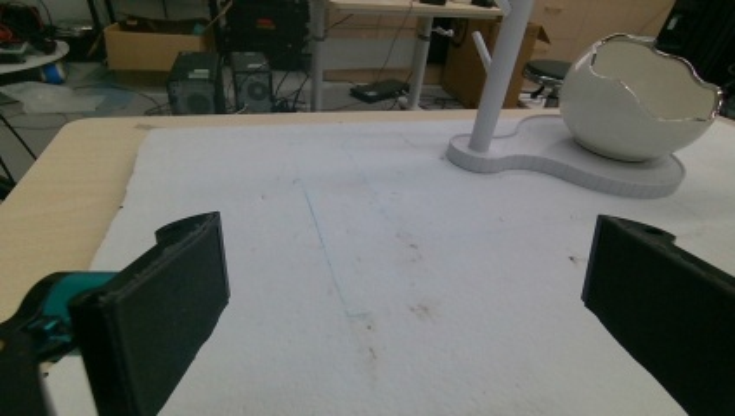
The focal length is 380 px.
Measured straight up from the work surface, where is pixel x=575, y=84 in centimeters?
7.5 centimeters

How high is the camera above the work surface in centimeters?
16.9 centimeters

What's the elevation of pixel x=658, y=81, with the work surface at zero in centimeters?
7.9 centimeters

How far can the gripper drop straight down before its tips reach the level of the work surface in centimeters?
9.8 centimeters

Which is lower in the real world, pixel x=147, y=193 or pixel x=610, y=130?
pixel x=147, y=193

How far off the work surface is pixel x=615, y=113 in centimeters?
6.5 centimeters

